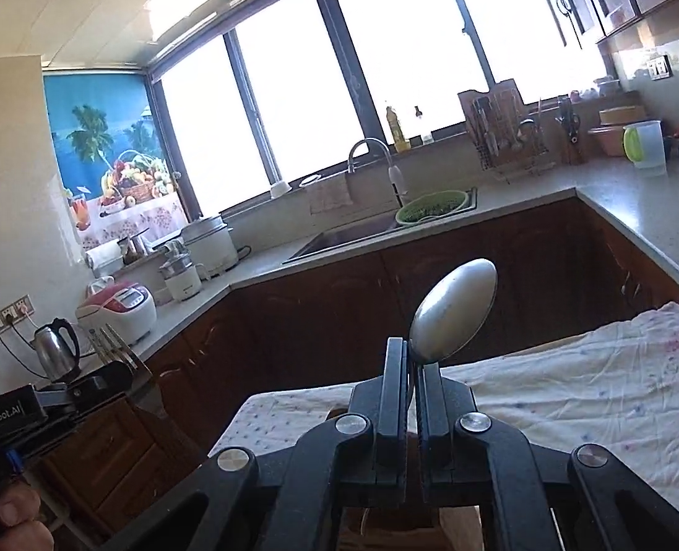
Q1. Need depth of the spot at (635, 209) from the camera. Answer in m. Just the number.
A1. 0.66

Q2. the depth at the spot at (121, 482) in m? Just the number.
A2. 0.92

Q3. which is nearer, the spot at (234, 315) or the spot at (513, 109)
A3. spot at (513, 109)

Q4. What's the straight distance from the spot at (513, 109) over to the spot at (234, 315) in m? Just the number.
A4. 1.46

